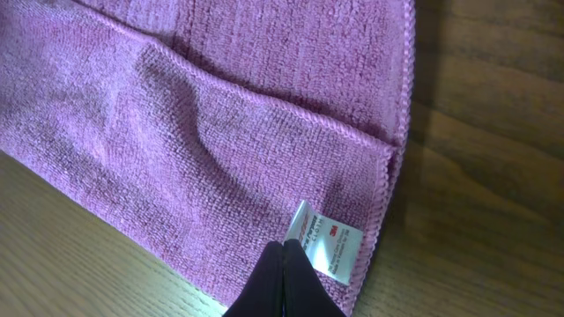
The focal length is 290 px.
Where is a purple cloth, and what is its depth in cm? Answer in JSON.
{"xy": [200, 113], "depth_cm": 13.4}
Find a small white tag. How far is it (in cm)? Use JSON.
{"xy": [330, 239], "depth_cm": 11.1}
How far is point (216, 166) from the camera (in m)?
0.13
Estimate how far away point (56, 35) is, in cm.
16.9
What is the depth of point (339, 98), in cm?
12.1
